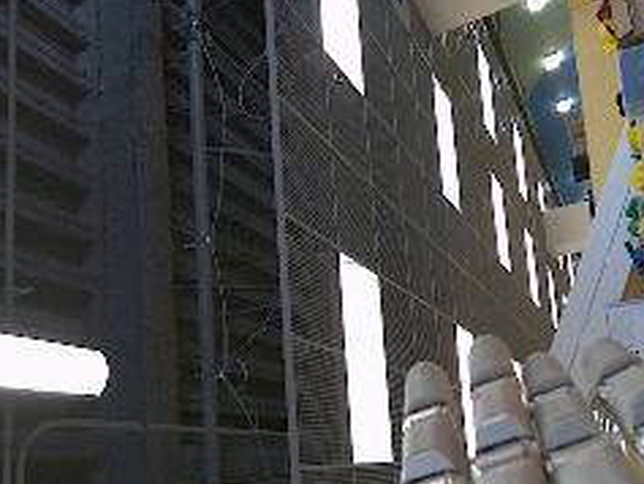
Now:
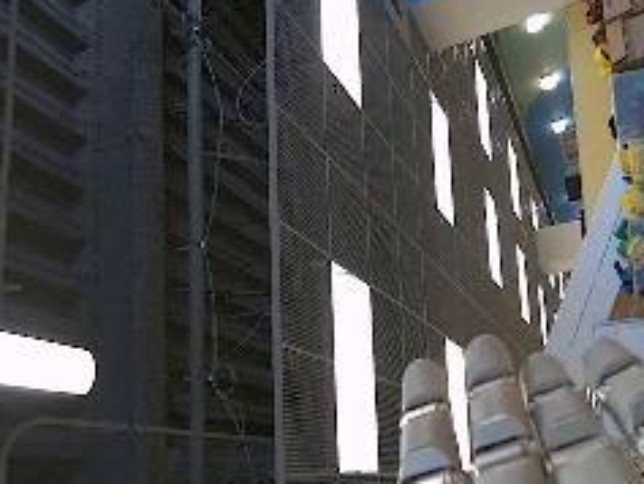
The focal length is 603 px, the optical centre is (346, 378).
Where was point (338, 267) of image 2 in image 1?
[346, 258]
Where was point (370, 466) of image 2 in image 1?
[385, 456]
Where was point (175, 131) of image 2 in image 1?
[178, 128]
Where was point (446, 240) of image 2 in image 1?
[453, 226]
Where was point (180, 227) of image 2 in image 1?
[186, 223]
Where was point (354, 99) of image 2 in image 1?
[356, 87]
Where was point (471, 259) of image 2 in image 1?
[478, 244]
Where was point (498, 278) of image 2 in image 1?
[506, 263]
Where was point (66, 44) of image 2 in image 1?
[66, 45]
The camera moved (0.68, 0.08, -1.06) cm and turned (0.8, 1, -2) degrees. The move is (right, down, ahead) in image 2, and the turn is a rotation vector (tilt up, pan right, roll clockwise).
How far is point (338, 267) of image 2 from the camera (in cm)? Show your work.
In image 1: (346, 258)
Lens distortion: small, but non-square pixels can throw off triangulation
Depth ≈ 358.1 cm
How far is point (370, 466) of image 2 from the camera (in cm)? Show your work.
In image 1: (385, 456)
Lens distortion: small, but non-square pixels can throw off triangulation
Depth ≈ 379.8 cm
